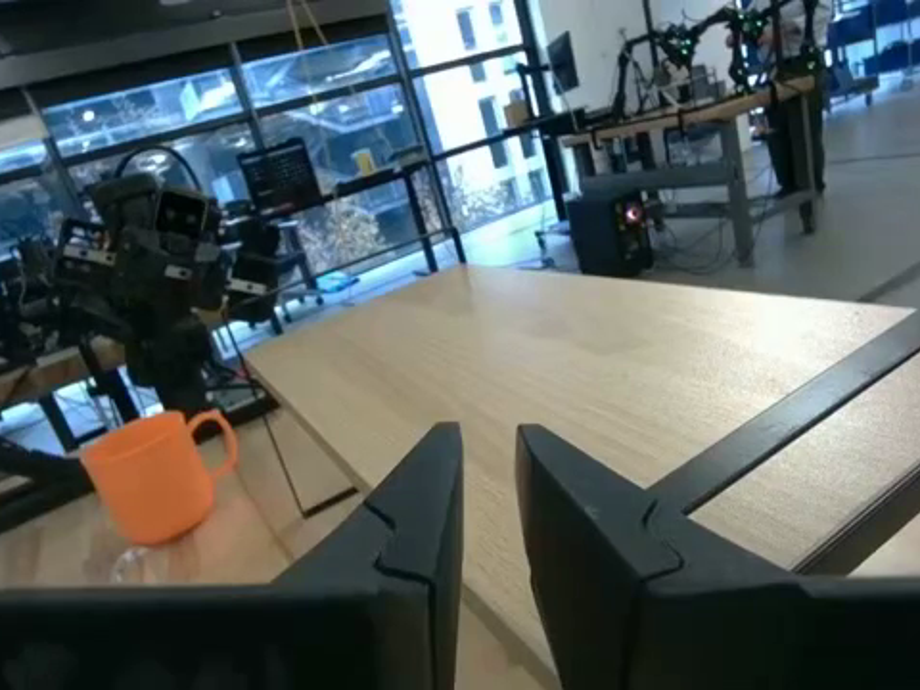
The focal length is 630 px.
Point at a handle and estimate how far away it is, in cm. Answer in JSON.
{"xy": [209, 414], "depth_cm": 60.3}
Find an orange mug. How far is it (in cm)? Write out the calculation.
Location: (150, 476)
Edges: (143, 418), (196, 524)
Span in the image = √((196 − 143)² + (524 − 418)²) = 119 px
Physical span ≈ 10.5 cm
Distance from the camera = focal length × physical span ÷ span in the image = 630 × 10.5 ÷ 119 = 55.6 cm
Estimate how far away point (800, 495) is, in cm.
16.1
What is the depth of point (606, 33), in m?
4.275
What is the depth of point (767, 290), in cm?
299.4
